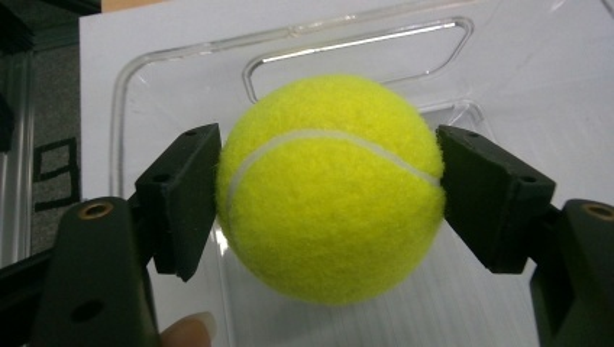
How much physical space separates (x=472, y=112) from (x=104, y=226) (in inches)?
6.81

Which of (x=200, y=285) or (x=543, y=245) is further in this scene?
(x=200, y=285)

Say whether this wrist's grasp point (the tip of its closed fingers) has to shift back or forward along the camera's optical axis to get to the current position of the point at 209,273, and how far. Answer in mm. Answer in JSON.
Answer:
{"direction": "forward", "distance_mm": 35}

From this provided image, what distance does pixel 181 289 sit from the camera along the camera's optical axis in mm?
140

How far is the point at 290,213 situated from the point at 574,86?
18.9 cm

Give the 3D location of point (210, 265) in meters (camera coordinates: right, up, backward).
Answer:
(-0.044, -0.042, -0.144)

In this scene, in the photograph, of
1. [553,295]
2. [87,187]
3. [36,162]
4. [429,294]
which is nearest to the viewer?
[553,295]

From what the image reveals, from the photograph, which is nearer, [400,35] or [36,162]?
[400,35]

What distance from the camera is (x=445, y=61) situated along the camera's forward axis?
17.9 cm

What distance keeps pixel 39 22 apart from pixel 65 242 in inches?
59.23

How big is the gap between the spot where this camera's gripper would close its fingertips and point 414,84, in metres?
0.097

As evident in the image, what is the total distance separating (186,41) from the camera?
7.85 inches

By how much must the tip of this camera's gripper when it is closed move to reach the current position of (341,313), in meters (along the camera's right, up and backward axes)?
(0.010, -0.066, -0.030)

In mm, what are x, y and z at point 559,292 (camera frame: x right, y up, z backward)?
(55, -26, -67)

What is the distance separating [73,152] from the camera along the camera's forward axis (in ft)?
3.146

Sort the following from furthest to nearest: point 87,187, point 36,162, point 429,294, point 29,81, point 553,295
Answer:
point 29,81 → point 36,162 → point 87,187 → point 429,294 → point 553,295

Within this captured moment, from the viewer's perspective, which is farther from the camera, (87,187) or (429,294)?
(87,187)

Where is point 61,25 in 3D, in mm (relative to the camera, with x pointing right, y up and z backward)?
(-880, 533, -1118)

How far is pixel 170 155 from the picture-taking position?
8.7 centimetres

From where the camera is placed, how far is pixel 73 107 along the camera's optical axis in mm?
1010

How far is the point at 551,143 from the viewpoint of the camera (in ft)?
0.534

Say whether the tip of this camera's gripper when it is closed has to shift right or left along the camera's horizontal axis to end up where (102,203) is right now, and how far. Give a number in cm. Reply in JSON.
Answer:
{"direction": "left", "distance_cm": 5.4}

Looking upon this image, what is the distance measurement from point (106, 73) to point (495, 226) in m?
0.216

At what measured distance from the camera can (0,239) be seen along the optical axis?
82.9 centimetres

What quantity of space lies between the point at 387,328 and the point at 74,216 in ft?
0.403

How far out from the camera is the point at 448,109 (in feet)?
0.554

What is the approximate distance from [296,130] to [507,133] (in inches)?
5.35
